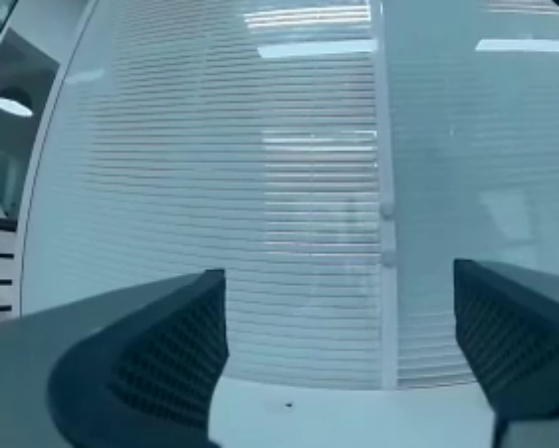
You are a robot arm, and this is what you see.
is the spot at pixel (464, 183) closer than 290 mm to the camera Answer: no
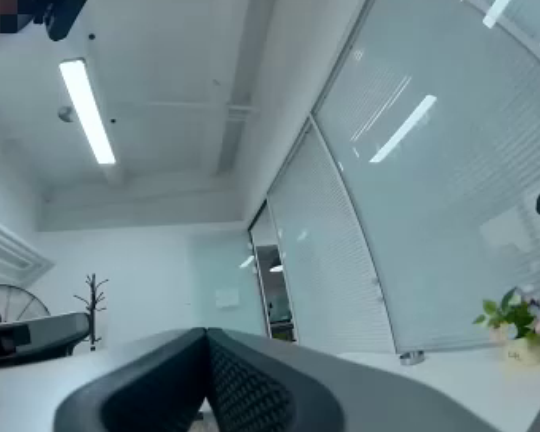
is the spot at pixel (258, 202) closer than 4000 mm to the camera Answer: yes
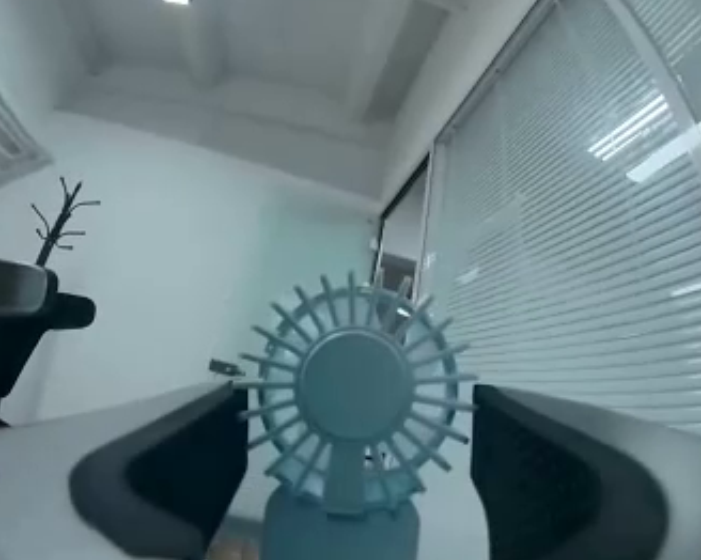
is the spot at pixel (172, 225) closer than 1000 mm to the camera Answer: no
